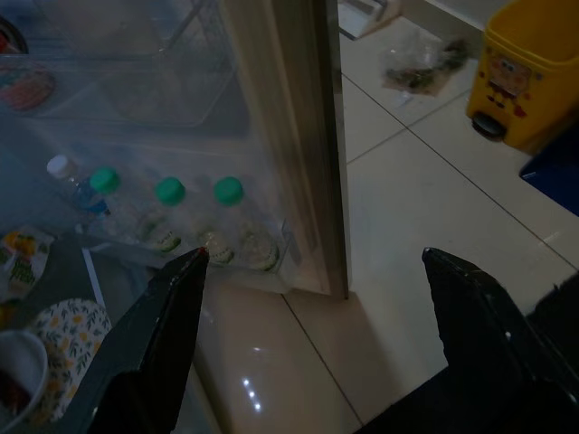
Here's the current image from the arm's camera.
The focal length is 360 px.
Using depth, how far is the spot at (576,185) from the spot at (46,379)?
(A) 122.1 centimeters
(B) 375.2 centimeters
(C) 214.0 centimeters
(A) 122.1 centimeters
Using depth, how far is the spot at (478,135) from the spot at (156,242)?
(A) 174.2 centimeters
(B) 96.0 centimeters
(B) 96.0 centimeters
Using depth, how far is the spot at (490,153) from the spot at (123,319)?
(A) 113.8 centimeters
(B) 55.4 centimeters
(A) 113.8 centimeters
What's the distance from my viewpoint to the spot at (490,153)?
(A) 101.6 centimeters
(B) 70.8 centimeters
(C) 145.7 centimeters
(A) 101.6 centimeters
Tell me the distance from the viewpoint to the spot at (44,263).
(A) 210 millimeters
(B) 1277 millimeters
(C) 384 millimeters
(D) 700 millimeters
(D) 700 millimeters
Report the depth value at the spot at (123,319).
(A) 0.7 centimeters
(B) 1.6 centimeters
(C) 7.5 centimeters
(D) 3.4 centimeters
(C) 7.5 centimeters
